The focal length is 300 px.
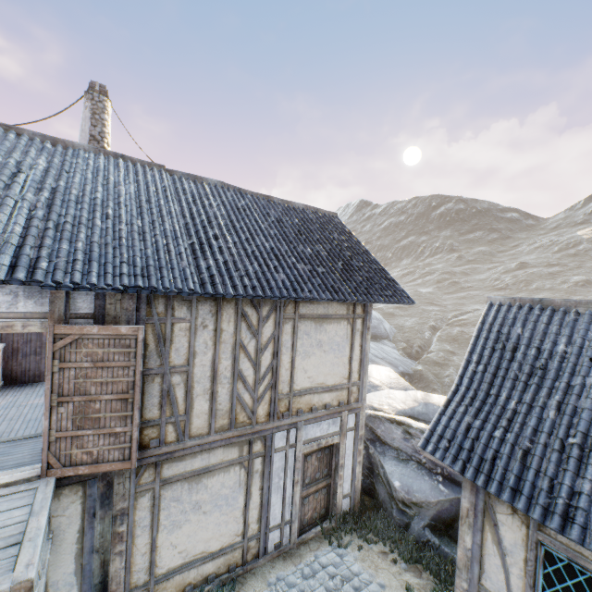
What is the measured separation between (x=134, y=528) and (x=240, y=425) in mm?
2297

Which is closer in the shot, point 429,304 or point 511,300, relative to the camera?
point 511,300

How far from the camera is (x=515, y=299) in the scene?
6.54 m

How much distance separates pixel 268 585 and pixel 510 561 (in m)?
4.46

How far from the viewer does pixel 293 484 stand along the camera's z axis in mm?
6789

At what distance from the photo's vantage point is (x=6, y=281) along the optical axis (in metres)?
3.58

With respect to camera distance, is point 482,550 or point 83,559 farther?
point 482,550

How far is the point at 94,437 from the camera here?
4.41 meters

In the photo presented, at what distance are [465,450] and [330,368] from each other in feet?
10.3

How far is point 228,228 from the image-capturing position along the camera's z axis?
22.3 feet

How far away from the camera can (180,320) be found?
17.3 ft

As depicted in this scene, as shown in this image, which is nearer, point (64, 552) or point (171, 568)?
point (64, 552)

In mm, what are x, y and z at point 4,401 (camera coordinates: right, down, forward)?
(-6817, 2474, 6914)

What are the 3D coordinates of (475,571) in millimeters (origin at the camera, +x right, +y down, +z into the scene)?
(3106, 4750, 5109)

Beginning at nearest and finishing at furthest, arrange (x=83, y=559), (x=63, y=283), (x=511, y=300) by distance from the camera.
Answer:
(x=63, y=283)
(x=83, y=559)
(x=511, y=300)

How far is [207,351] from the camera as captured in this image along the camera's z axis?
18.3 ft

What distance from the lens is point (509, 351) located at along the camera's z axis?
591 centimetres

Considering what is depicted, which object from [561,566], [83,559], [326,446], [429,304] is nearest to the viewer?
[561,566]

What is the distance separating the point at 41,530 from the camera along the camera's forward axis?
3.35m

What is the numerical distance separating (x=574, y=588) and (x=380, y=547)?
3978 millimetres

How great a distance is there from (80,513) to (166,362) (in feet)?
8.29

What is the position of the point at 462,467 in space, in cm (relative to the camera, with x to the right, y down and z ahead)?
(280, 289, 499)

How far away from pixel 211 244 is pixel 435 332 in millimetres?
40345
